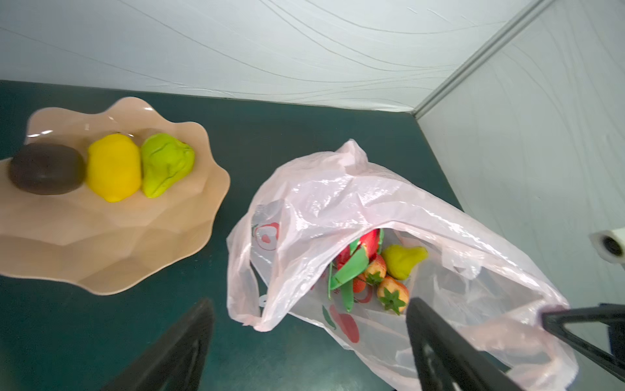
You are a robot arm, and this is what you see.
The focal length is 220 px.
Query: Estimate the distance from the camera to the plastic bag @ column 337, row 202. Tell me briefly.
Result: The depth is 24.3 centimetres.
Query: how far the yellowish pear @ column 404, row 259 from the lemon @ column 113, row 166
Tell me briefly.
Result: I'd say 48.9 centimetres.
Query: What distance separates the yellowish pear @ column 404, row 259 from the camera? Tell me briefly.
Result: 42.8 centimetres, roughly.
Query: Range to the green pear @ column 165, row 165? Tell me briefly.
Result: Roughly 30.4 centimetres.
